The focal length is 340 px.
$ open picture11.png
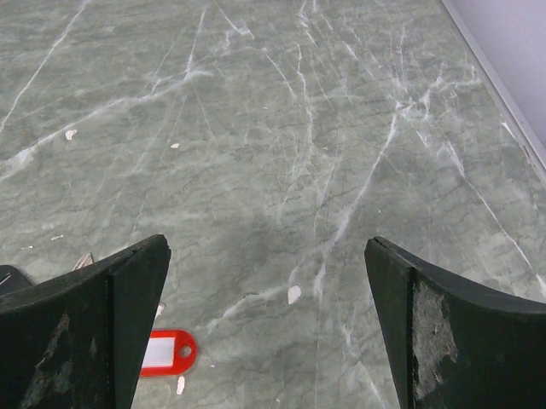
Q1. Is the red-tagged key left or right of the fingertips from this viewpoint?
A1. Left.

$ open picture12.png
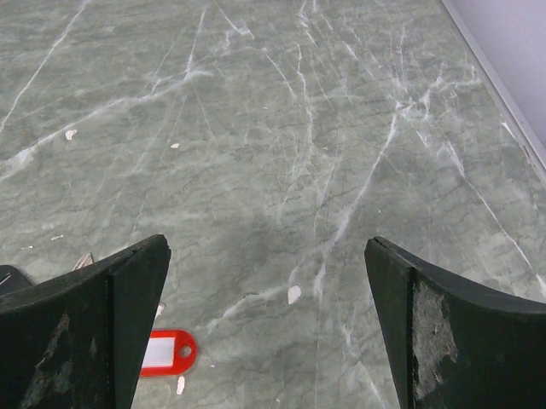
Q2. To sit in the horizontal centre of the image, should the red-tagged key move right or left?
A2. Right.

